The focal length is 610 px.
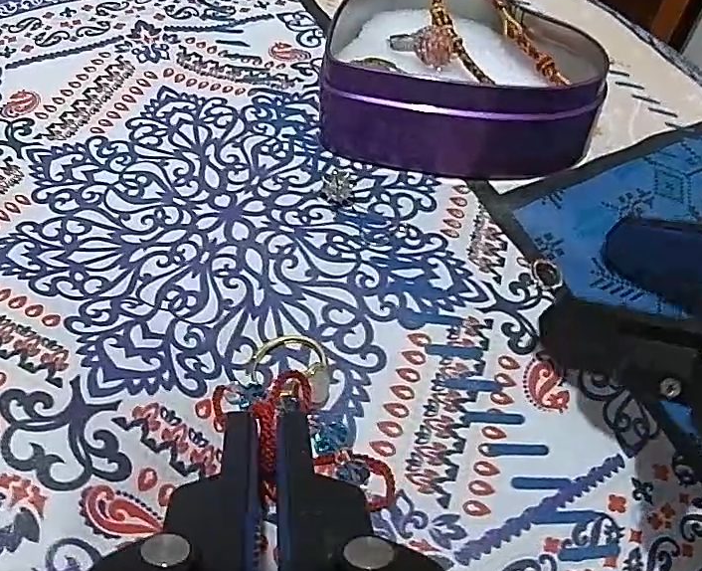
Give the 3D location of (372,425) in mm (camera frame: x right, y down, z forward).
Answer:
(5, 32, 137)

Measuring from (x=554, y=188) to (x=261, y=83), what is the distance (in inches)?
4.41

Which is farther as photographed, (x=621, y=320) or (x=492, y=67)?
(x=492, y=67)

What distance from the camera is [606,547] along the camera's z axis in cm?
12.0

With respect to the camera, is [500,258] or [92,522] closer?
[92,522]

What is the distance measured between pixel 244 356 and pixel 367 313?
33mm

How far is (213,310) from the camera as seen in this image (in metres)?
0.150

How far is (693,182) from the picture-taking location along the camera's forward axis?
19.8cm

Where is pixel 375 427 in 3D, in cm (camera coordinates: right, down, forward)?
(0.6, 3.2, 13.7)

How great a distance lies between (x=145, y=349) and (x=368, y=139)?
97 mm

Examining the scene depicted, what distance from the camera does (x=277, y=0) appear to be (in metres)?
0.254

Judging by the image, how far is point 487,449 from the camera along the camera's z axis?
0.445ft

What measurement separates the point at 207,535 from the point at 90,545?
0.025 metres

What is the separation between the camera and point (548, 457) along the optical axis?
0.135 meters

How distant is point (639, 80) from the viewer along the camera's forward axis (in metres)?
0.242

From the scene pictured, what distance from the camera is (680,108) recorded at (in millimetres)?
232

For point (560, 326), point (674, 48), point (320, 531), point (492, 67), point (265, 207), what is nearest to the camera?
point (320, 531)

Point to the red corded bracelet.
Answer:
(349, 469)
